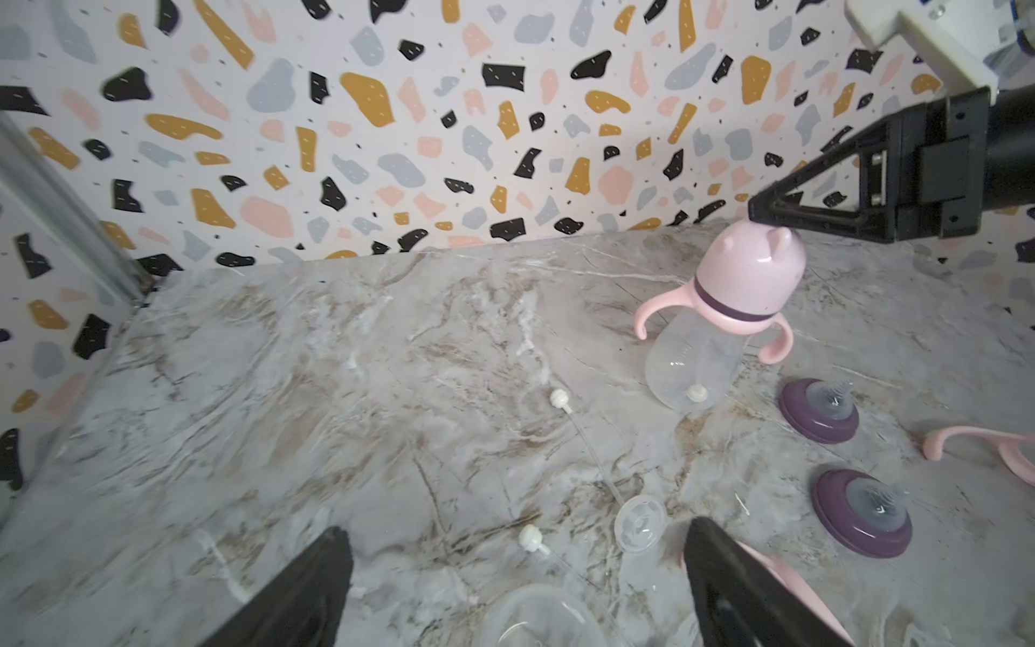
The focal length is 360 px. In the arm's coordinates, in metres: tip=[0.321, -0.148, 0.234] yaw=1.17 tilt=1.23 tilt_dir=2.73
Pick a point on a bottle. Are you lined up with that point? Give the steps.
Bottle: pixel (738, 290)
Where the gripper would land if lowered straight down: (501, 643)
Gap right in the image ≈ 0.166 m
Gap up in the image ≈ 0.174 m
Image right, in the arm's axes = (cos(yaw), sin(yaw)) = (cos(1.17), sin(1.17)) = (0.390, 0.921)
Image up, in the arm's axes = (-sin(yaw), cos(yaw)) = (-0.921, 0.390)
Move = gap right × image right + gap up × image up = 0.166 × (0.390, 0.921) + 0.174 × (-0.921, 0.390) = (-0.096, 0.221) m
Goal = tip + move = (0.321, -0.148) + (-0.096, 0.221) = (0.225, 0.073) m
Length of the move = √((-0.096)² + 0.221²) = 0.241 m
Lined up (within 0.02 m)? 0.241 ≥ 0.02, so no
